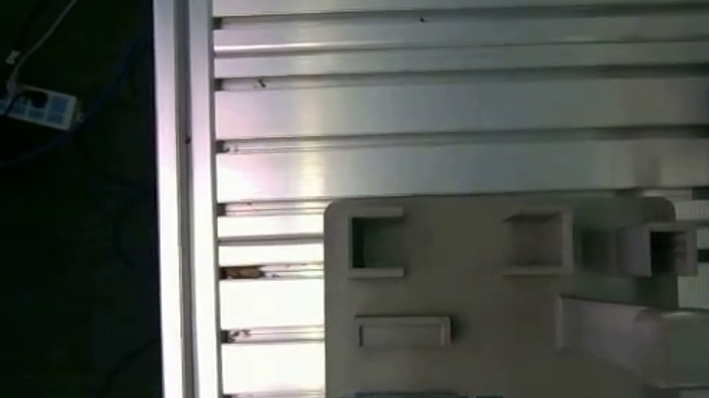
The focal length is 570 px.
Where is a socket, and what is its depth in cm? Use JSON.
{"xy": [56, 113], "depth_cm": 116.5}
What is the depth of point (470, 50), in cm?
35.8
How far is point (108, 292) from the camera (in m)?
1.17
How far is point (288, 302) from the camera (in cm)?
35.3
